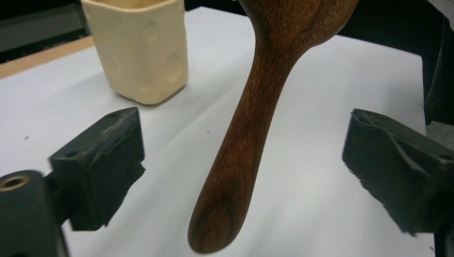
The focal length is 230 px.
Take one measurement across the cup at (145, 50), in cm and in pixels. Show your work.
True size ≈ 9.7 cm
Opposite edges: (98, 53), (187, 49)
Apparent size = sqrt((187 - 98)^2 + (53 - 49)^2) = 89 px
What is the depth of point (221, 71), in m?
0.356
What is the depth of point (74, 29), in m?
1.475
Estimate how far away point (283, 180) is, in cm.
21.1
